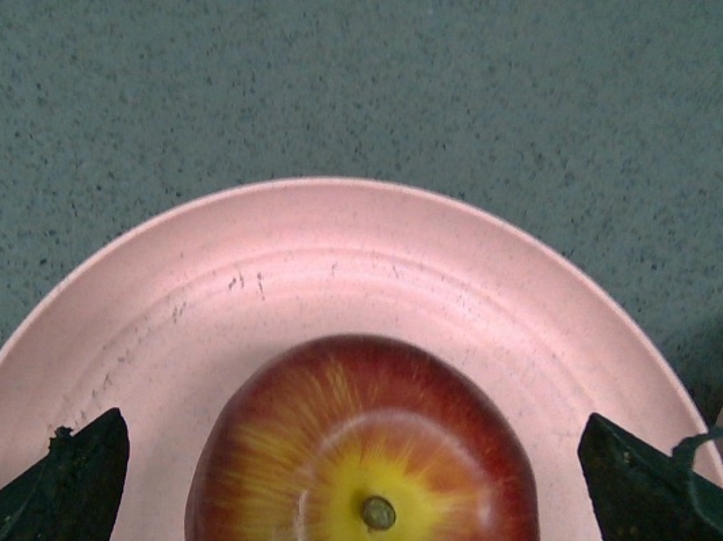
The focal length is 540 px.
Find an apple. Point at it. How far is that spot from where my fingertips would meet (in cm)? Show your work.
Where the fingertips would meet: pixel (353, 431), depth ≈ 10.2 cm
Apple: pixel (360, 513), depth ≈ 9.9 cm
Forward = object depth − fingertip depth = 9.9 − 10.2 = -0.3 cm
Right of the fingertips ≈ 0.1 cm
Down from the fingertips ≈ 1.5 cm
Distance = √(forward² + right² + down²) = √((-0.3)² + 0.1² + 1.5²) = 1.5 cm
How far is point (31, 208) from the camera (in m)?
0.20
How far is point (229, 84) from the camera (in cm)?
24.2
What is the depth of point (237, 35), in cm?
25.6
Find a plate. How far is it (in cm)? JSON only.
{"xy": [249, 271], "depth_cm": 18.5}
